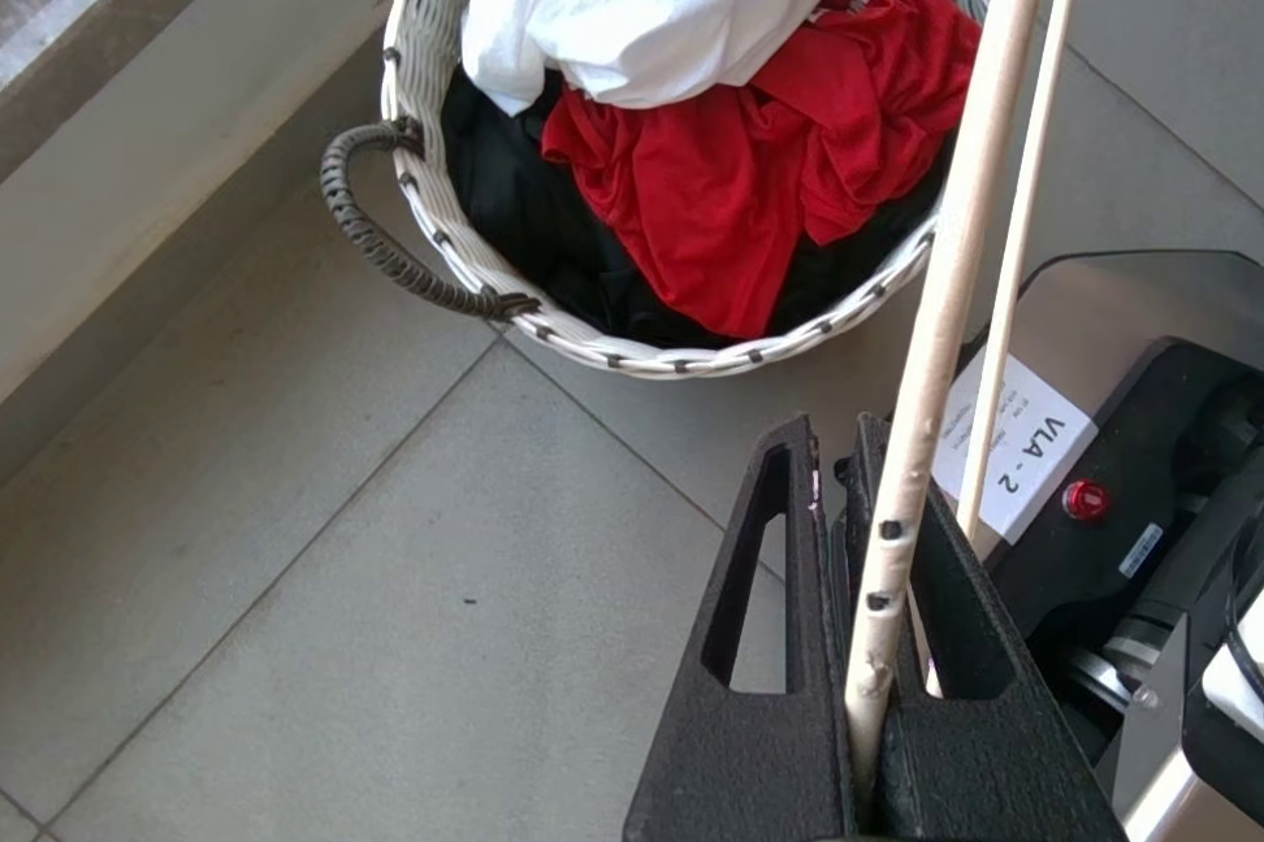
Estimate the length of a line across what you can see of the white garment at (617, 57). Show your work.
True size ≈ 16.2 cm
Opposite edges: (462, 57), (769, 57)
Apparent size = 769 − 462 = 307 px
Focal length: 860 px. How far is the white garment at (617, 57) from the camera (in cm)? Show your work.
Depth = focal length × true size / apparent size = 860 × 16.2 / 307 = 45.4 cm
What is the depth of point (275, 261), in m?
0.794
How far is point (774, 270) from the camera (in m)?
0.516
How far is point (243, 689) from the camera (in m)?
0.768
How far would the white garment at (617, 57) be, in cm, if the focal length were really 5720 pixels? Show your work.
Depth = focal length × true size / apparent size = 5720 × 16.2 / 307 = 301.8 cm
